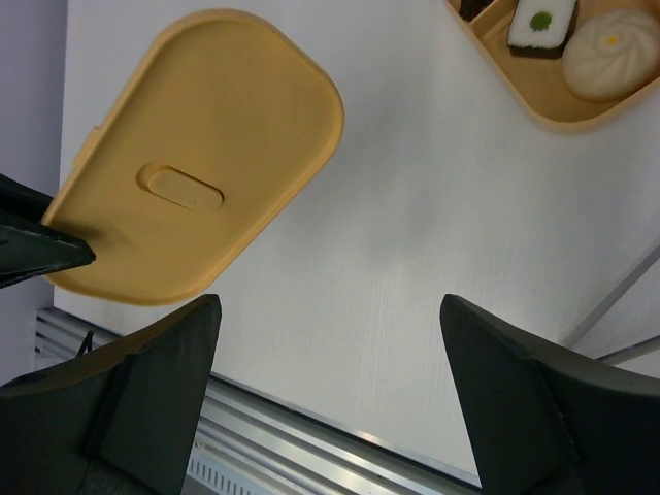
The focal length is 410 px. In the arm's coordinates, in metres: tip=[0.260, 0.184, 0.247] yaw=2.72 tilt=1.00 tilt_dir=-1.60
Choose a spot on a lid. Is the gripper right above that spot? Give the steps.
Lid: at (225, 119)
Going straight down, the gripper lands at: (471, 278)
Error right in the picture ≈ -0.059 m
Error up in the picture ≈ 0.082 m
Picture right, in the arm's axes = (cos(yaw), sin(yaw)) = (cos(2.72), sin(2.72)) = (-0.912, 0.409)
Picture up, in the arm's axes = (-sin(yaw), cos(yaw)) = (-0.409, -0.912)
Move = error right * picture right + error up * picture up = -0.059 * (-0.912, 0.409) + 0.082 * (-0.409, -0.912) = (0.020, -0.099) m
Target = tip + move = (0.260, 0.184) + (0.020, -0.099) = (0.280, 0.085) m
Length of the move = sqrt(0.020^2 + (-0.099)^2) = 0.101 m
Lined up (within 0.02 m)? 0.101 >= 0.02, so no
